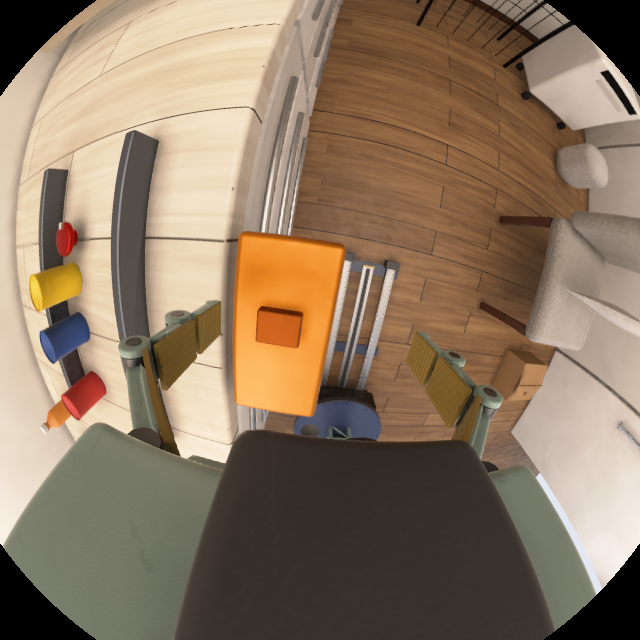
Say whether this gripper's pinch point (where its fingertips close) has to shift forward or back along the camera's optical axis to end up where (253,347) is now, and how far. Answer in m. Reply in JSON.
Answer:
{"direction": "forward", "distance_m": 0.072}

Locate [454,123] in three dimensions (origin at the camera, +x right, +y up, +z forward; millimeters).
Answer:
(749, 1095, 828)

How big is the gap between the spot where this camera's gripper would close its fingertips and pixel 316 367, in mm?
94

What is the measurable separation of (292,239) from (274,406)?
22.1 cm

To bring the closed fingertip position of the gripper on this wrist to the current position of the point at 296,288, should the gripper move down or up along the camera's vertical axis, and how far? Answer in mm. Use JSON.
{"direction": "up", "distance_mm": 45}

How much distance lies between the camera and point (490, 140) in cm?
83.7

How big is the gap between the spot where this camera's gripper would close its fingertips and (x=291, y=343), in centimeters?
6.1

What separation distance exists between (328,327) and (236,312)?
4.27 inches

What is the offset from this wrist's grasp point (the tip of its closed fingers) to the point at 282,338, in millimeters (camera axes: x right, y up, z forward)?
(-39, -9, 50)

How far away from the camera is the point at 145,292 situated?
27.8 cm

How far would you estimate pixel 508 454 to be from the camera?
180.7 centimetres

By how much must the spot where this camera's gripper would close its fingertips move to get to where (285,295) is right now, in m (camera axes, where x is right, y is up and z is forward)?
(-0.036, 0.038, 0.050)

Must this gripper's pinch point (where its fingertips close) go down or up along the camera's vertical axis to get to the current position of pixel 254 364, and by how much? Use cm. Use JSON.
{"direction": "down", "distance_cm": 4.5}

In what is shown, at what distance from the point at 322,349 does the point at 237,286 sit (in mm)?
123

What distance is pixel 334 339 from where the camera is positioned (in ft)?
4.058

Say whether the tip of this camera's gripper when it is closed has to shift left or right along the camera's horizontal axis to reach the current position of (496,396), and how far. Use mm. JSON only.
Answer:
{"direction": "right", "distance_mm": 110}

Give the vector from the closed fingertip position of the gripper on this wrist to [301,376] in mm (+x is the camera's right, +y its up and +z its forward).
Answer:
(-21, -60, 86)

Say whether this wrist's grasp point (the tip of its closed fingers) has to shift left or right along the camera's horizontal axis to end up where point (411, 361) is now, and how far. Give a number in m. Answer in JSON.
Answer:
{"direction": "right", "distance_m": 0.086}

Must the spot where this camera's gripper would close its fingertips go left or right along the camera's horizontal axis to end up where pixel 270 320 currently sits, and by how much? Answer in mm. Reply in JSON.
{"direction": "left", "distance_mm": 51}

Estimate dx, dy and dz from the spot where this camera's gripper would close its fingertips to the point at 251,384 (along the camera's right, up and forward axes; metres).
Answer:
(-0.089, -0.075, 0.092)
